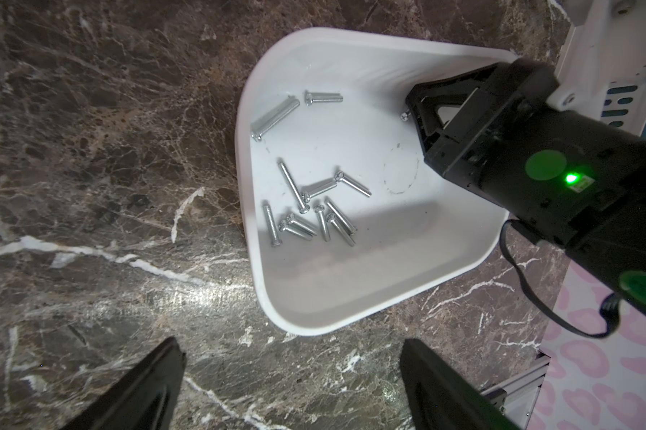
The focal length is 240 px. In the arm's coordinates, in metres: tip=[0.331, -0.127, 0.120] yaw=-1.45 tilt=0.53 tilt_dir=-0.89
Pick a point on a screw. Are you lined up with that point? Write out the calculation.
Screw: at (282, 165)
Going straight down, the gripper lands at: (261, 304)
Error right in the picture ≈ 0.037 m
Error up in the picture ≈ 0.066 m
Picture right, in the arm's axes = (cos(yaw), sin(yaw)) = (cos(-1.45), sin(-1.45)) = (0.121, -0.993)
Picture up, in the arm's axes = (-sin(yaw), cos(yaw)) = (0.993, 0.121)
Move = error right · picture right + error up · picture up = 0.037 · (0.121, -0.993) + 0.066 · (0.993, 0.121) = (0.070, -0.029) m
Goal = tip + move = (0.331, -0.127) + (0.070, -0.029) = (0.401, -0.156) m
Distance to move = √(0.070² + (-0.029)²) = 0.076 m
Lined up (within 0.02 m)? 0.076 ≥ 0.02, so no
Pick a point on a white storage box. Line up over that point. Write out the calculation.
White storage box: at (428, 228)
Going straight down, the gripper lands at: (261, 304)
Error right in the picture ≈ 0.200 m
Error up in the picture ≈ 0.004 m
Picture right, in the arm's axes = (cos(yaw), sin(yaw)) = (cos(-1.45), sin(-1.45)) = (0.121, -0.993)
Picture up, in the arm's axes = (-sin(yaw), cos(yaw)) = (0.993, 0.121)
Move = error right · picture right + error up · picture up = 0.200 · (0.121, -0.993) + 0.004 · (0.993, 0.121) = (0.028, -0.198) m
Goal = tip + move = (0.331, -0.127) + (0.028, -0.198) = (0.359, -0.325) m
Distance to move = √(0.028² + (-0.198)²) = 0.200 m
Lined up already (within 0.02 m)? 0.200 ≥ 0.02, so no
